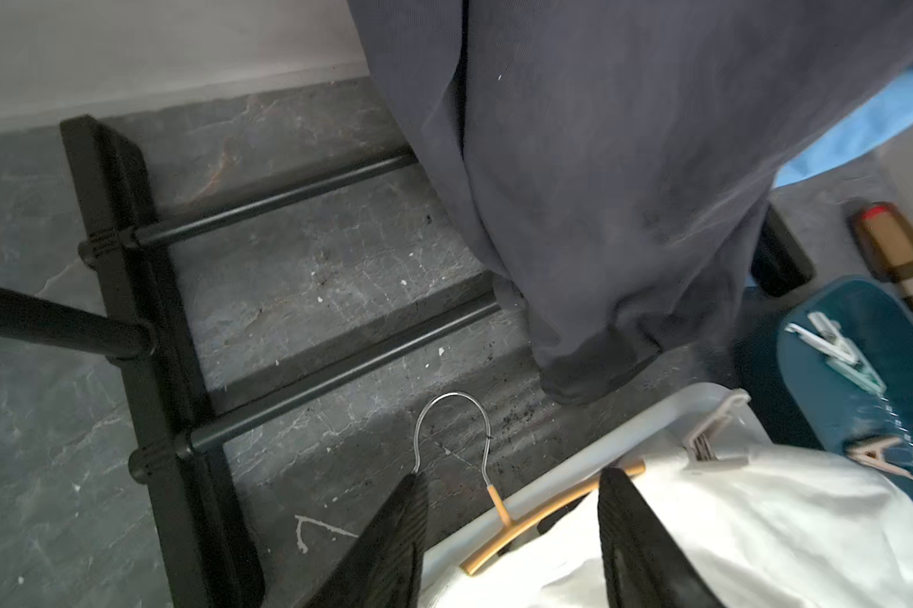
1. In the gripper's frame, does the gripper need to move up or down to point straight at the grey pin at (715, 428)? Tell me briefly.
You'd move down.
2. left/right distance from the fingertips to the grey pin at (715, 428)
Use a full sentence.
Centering the tool tip on the grey pin at (715, 428) calls for a sideways translation of 0.120 meters right.
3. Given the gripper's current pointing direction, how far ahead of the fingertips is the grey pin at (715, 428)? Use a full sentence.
Projected onto the approach axis, the distance from the fingertips to the grey pin at (715, 428) comes to 0.103 meters.
